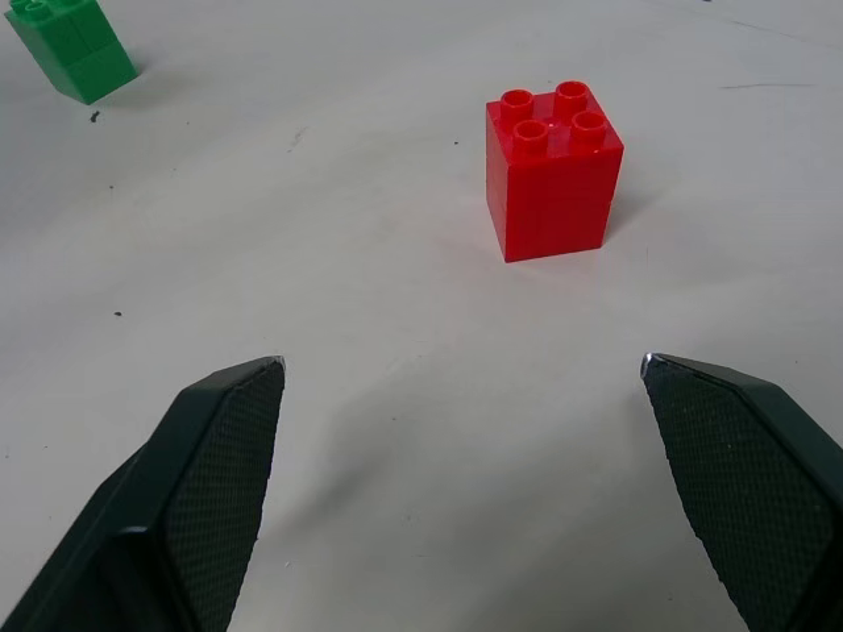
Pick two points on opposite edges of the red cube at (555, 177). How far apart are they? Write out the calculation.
True span ≈ 4.7 cm
Endpoints: (543, 94), (567, 253)
Span in pixels = √((567 − 543)² + (253 − 94)²) = 161 px
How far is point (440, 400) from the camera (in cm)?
13.2
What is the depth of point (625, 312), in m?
0.143
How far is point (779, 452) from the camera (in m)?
0.065
